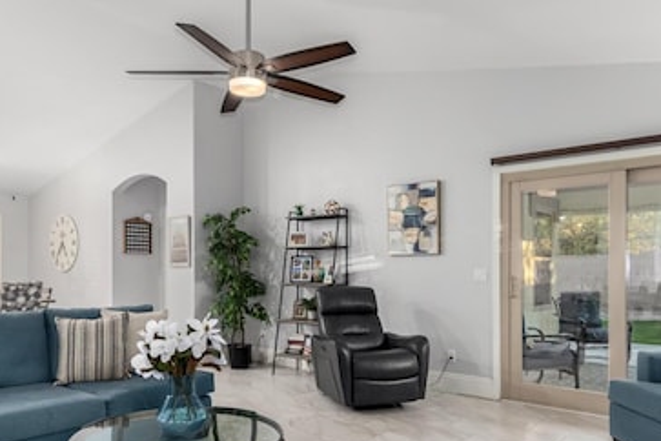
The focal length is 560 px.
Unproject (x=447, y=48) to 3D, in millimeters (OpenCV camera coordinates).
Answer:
(958, -1422, 4954)

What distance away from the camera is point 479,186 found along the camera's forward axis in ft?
17.5

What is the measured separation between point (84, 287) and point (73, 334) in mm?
5209

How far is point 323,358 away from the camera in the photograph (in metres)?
4.87

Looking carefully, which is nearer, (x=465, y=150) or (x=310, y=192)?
(x=465, y=150)

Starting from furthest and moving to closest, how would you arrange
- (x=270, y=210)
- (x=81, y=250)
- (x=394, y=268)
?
(x=81, y=250), (x=270, y=210), (x=394, y=268)

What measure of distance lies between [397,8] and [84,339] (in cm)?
317

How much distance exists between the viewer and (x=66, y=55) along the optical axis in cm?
577

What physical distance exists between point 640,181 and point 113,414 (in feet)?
13.7

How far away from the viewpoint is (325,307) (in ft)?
17.2

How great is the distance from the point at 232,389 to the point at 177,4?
3.47m

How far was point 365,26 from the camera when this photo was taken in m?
4.67

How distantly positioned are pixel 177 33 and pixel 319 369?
3407 millimetres

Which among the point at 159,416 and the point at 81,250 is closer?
the point at 159,416

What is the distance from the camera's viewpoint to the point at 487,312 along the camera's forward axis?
518cm

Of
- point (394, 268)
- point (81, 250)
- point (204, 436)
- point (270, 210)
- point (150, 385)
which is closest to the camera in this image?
point (204, 436)

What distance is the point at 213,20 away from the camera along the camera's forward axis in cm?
489

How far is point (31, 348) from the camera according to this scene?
334 cm

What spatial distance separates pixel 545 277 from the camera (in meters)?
5.01

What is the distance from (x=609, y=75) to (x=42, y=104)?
596 centimetres

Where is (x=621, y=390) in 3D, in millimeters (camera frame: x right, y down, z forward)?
(1801, 1069, 3560)

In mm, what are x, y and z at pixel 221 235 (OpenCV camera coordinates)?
(-1295, 193, 6537)

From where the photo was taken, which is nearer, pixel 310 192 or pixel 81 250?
pixel 310 192
